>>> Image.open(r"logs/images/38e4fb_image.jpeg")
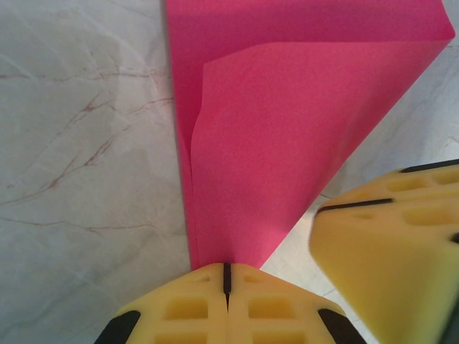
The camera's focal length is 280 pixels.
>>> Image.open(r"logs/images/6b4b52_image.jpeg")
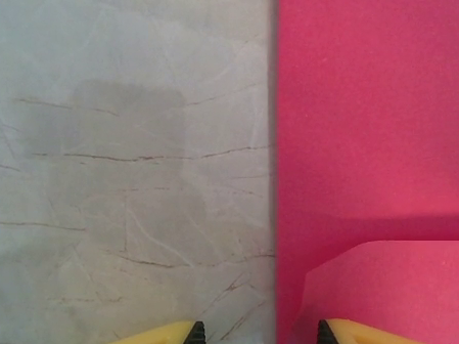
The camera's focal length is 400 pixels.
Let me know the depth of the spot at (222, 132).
9.0 centimetres
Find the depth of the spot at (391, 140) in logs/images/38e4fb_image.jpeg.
12.4 centimetres
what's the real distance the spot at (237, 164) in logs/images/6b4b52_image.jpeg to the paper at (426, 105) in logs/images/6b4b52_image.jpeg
5.0 centimetres
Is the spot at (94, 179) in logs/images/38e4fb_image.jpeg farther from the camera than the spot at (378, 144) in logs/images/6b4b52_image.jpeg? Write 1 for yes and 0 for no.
0
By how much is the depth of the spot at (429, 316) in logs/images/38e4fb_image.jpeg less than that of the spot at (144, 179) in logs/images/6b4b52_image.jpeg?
2.9 centimetres
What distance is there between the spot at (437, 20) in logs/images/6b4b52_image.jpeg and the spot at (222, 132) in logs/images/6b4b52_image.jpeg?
6.0 centimetres
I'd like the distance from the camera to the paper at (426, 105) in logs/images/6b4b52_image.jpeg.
9.8 centimetres
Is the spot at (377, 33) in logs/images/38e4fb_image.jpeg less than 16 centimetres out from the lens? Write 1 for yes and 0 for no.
1
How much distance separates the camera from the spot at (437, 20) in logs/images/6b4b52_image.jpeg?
9.6 centimetres
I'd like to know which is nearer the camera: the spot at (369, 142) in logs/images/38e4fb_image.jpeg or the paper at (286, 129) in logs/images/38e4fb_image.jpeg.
the paper at (286, 129) in logs/images/38e4fb_image.jpeg
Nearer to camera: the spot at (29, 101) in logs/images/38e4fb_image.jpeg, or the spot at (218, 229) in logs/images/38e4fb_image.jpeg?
the spot at (29, 101) in logs/images/38e4fb_image.jpeg
